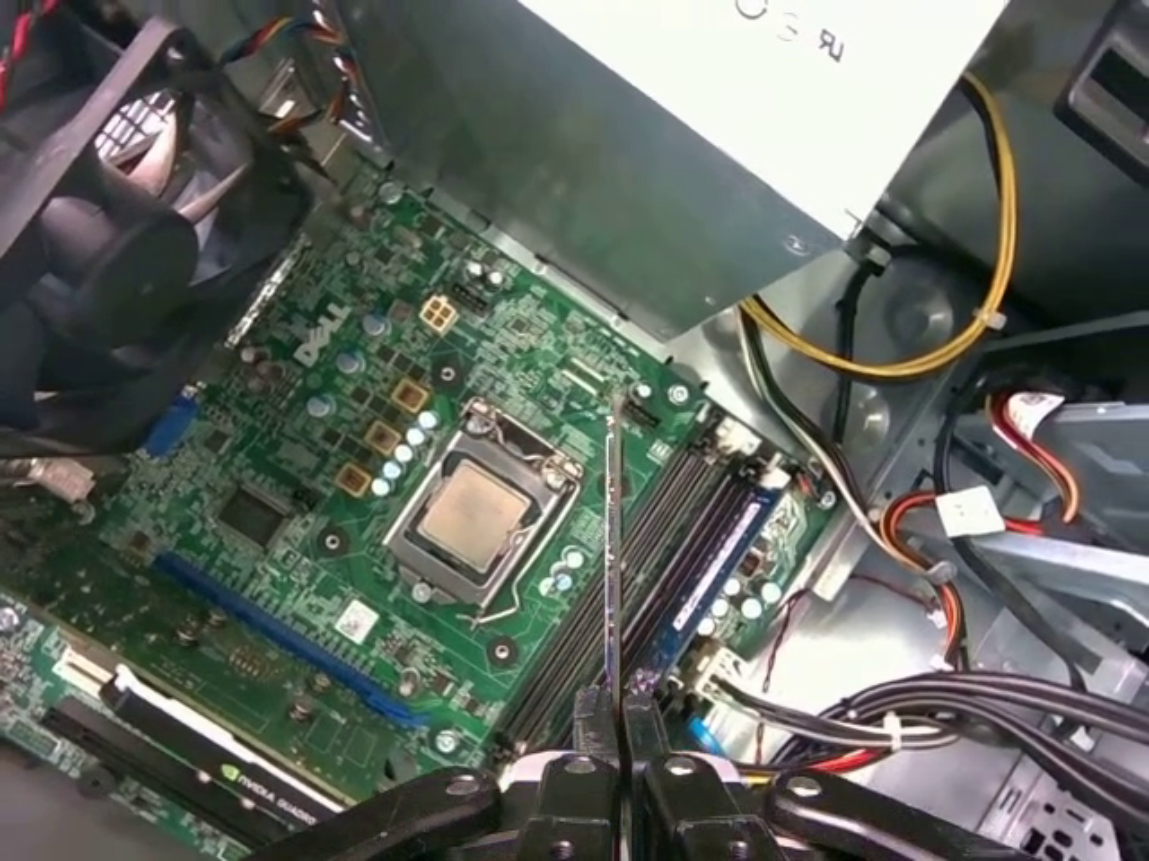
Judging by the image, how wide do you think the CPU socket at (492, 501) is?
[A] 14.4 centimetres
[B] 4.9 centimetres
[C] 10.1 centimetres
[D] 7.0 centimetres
[B] 4.9 centimetres
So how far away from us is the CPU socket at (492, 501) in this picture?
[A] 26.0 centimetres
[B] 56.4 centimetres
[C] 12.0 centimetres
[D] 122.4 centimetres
[A] 26.0 centimetres
